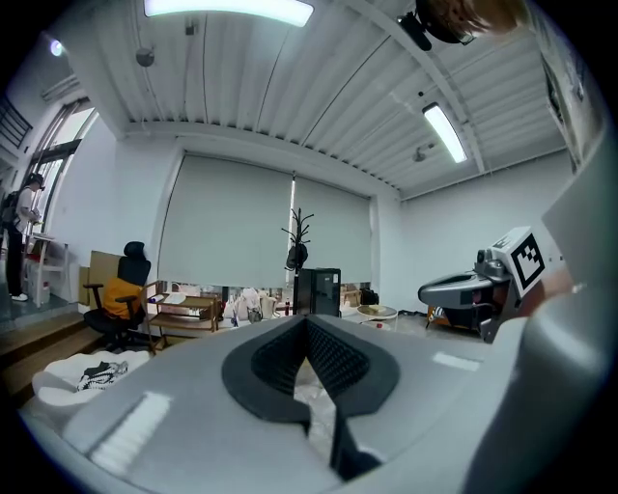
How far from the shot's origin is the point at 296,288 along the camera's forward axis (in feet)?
5.205

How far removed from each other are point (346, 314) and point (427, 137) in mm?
3060

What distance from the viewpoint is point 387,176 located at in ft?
8.870

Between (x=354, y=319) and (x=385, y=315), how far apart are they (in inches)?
25.93

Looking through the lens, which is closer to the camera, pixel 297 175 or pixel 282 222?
pixel 282 222

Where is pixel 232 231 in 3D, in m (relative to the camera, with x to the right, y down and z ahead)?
(-1.023, -0.196, 1.833)

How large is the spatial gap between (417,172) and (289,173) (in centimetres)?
255.1

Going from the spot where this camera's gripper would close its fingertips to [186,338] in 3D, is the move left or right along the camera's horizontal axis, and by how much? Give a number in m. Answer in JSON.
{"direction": "left", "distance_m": 1.352}

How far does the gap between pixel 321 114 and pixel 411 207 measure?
2995 millimetres

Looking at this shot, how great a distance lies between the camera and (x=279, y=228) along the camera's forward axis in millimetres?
2133

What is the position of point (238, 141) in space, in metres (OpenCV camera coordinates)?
(-0.964, -1.458, 1.669)

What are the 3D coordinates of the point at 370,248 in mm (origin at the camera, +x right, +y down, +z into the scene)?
(1307, 61, 2929)

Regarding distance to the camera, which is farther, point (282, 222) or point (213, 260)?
point (282, 222)

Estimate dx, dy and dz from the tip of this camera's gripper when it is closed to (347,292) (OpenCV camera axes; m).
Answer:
(0.688, 0.794, 2.381)

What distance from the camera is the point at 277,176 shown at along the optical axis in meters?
2.198

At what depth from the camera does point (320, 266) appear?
2.352 metres

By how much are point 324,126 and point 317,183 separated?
38.30 inches

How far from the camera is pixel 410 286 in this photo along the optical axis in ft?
9.711

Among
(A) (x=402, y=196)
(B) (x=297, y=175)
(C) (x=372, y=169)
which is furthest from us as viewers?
(A) (x=402, y=196)

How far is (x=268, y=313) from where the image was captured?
1.739 meters

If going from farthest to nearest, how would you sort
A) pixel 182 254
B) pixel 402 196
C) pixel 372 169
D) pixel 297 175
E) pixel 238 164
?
pixel 402 196 > pixel 372 169 > pixel 297 175 > pixel 238 164 > pixel 182 254

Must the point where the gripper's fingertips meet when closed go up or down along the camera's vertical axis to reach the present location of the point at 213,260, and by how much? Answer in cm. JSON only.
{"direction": "down", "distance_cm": 13.4}

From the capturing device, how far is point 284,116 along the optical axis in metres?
1.552

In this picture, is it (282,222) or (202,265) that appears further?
(282,222)

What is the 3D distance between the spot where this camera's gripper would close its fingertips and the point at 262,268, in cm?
197.9

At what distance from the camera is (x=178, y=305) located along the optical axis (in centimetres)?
98.5

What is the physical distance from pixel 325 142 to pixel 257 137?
1049 millimetres
